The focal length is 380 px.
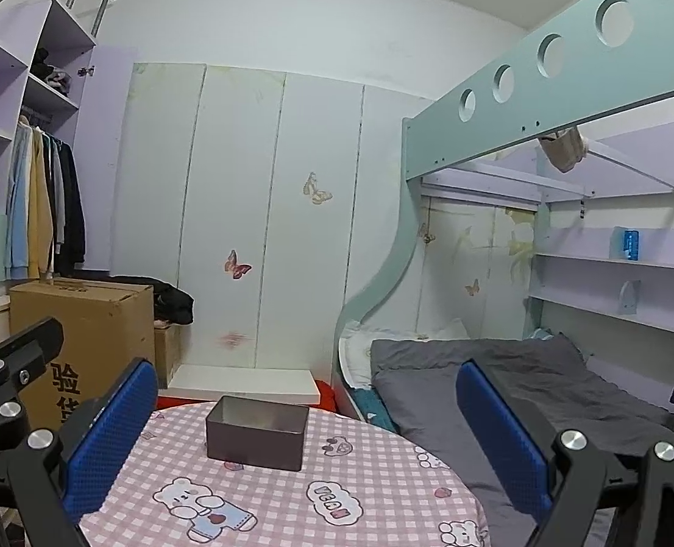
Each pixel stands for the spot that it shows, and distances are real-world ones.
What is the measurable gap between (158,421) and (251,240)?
1204 millimetres

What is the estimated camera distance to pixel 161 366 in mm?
1329

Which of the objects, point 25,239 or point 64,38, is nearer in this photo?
point 25,239

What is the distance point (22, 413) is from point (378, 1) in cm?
229.5

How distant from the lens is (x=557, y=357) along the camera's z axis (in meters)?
1.551

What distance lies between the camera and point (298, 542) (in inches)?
13.43

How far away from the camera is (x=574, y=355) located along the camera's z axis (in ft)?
5.136

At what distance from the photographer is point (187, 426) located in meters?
0.564

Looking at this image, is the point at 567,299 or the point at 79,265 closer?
the point at 79,265

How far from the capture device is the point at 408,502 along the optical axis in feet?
1.401

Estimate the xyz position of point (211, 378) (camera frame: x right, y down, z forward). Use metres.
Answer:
(-0.539, 0.464, 1.535)

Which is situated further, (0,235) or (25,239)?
(25,239)

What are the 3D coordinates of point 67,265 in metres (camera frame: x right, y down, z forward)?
(-1.135, -0.018, 1.302)

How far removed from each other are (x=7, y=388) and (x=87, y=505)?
0.051 meters

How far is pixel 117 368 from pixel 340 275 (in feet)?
3.608

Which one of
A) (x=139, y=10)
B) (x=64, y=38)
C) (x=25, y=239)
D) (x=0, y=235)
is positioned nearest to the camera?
(x=0, y=235)

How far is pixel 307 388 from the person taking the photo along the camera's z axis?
5.089 feet

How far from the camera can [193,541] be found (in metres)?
0.312

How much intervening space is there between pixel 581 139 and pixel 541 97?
19.0 cm

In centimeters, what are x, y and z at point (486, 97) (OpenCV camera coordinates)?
(48.8, -54.9, 104.0)

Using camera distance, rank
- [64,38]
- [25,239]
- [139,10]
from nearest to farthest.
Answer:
[25,239] < [64,38] < [139,10]

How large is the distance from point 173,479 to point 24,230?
111.0 centimetres

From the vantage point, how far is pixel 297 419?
575 millimetres
